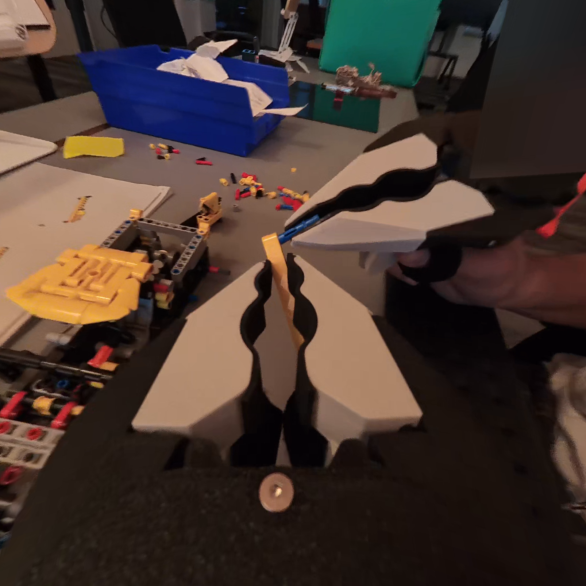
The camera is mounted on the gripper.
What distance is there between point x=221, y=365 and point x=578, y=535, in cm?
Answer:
26.3
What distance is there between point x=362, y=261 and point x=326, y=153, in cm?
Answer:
44.8
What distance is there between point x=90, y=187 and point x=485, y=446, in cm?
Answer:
45.0
